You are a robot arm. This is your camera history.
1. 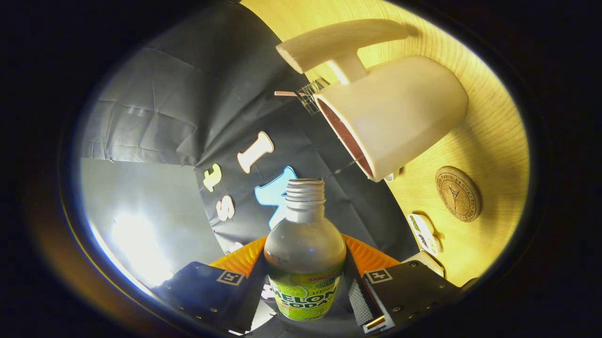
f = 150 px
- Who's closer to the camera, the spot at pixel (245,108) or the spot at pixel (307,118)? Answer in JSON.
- {"estimate": "spot at pixel (307,118)"}
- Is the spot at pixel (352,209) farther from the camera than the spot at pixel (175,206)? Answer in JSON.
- {"estimate": false}
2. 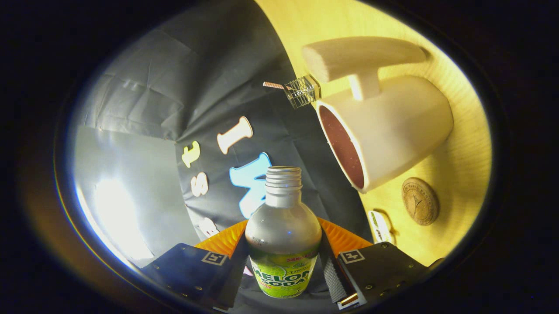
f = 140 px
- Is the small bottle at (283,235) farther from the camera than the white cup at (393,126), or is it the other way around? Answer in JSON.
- {"estimate": "small bottle"}
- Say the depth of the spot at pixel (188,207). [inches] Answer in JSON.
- {"estimate_in": 39.7}
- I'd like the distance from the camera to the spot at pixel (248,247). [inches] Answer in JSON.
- {"estimate_in": 4.0}
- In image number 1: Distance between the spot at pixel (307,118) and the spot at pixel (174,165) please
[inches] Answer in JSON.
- {"estimate_in": 57.7}
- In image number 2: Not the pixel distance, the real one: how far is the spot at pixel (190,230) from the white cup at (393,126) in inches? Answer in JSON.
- {"estimate_in": 64.1}
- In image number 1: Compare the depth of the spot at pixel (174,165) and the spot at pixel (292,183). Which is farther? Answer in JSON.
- {"estimate": "spot at pixel (174,165)"}
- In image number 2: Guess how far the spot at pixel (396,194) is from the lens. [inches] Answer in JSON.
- {"estimate_in": 7.1}
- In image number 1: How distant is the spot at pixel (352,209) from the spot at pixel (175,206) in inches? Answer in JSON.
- {"estimate_in": 59.8}
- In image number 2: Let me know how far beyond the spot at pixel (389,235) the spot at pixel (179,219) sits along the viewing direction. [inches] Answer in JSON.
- {"estimate_in": 32.7}
